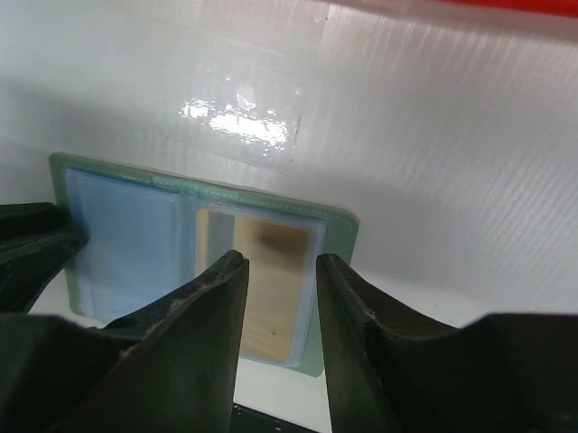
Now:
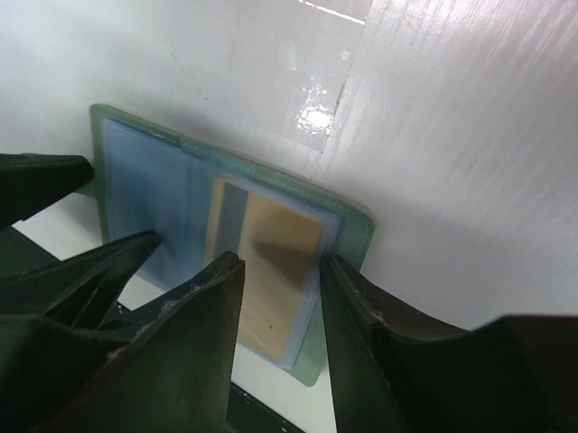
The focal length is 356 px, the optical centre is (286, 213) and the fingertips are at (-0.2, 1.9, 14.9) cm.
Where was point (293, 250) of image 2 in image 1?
[286, 259]
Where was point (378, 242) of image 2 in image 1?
[362, 238]
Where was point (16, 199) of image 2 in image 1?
out of view
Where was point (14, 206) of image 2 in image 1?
out of view
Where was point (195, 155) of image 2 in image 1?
[173, 191]
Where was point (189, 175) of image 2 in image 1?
[171, 211]
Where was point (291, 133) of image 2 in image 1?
[260, 158]
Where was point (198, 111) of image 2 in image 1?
[161, 150]
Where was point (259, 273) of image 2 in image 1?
[255, 286]
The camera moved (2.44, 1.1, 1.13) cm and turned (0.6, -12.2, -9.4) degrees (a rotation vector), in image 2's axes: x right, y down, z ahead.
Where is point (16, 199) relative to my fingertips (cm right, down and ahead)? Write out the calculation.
Match in image 1: out of view, so can't triangulate
Depth ≈ 18.3 cm
Right of the camera ≈ -14.1 cm
Down from the camera ≈ -0.7 cm
Offset = (right, down, depth) − fingertips = (-14.1, -0.7, 18.3) − (-0.2, 1.9, 14.9) = (-13.9, -2.6, 3.4) cm
Is that point where the fingertips would close? no
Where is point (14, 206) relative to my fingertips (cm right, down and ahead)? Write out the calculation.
Match in image 1: out of view, so can't triangulate
Depth ≈ 18.4 cm
Right of the camera ≈ -14.3 cm
Down from the camera ≈ -0.4 cm
Offset = (right, down, depth) − fingertips = (-14.3, -0.4, 18.4) − (-0.2, 1.9, 14.9) = (-14.1, -2.3, 3.5) cm
Is that point where the fingertips would close? no
